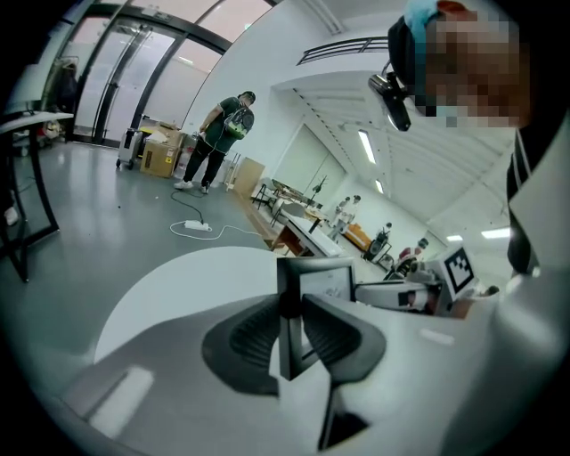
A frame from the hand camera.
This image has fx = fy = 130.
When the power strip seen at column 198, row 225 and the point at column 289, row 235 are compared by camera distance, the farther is the point at column 289, row 235.
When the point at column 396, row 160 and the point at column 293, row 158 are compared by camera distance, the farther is the point at column 293, row 158.
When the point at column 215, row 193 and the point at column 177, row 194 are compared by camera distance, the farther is the point at column 215, row 193.
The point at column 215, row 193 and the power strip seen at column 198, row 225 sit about 1.10 m from each other.
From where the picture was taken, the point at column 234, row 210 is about 1.90 m away.
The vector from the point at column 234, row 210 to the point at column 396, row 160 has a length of 3.80 m.
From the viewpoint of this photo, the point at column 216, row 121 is 1.34 m away.
